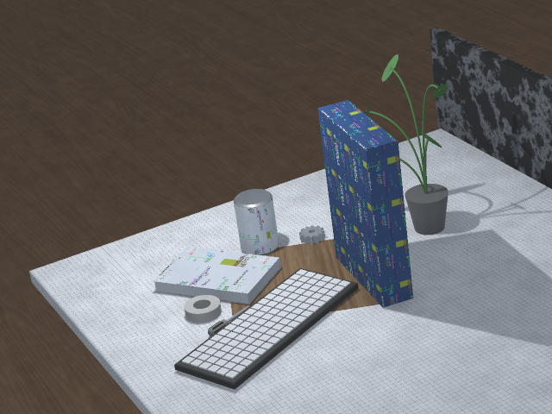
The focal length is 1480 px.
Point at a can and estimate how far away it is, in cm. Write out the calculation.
Pixel: (256, 222)
Edges: (251, 189), (260, 255)
Size in pixels = √((260 - 251)² + (255 - 189)²) = 67 px
Physical size ≈ 12.6 cm
Distance from the camera = focal length × physical size / size in pixels = 1480 × 12.6 / 67 = 278.3 cm
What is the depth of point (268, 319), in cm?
256.9
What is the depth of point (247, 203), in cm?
277.4
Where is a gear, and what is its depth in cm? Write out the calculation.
Pixel: (312, 235)
Edges: (300, 238), (324, 231)
Size in pixels = √((324 - 300)² + (238 - 231)²) = 25 px
Physical size ≈ 4.8 cm
Distance from the camera = focal length × physical size / size in pixels = 1480 × 4.8 / 25 = 284.2 cm
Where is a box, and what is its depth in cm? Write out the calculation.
Pixel: (366, 202)
Edges: (355, 106), (379, 304)
Size in pixels = √((379 - 355)² + (304 - 106)²) = 199 px
Physical size ≈ 35.0 cm
Distance from the camera = focal length × physical size / size in pixels = 1480 × 35.0 / 199 = 260.3 cm
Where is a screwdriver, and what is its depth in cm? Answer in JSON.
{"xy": [223, 323], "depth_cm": 258.3}
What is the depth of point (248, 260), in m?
2.757
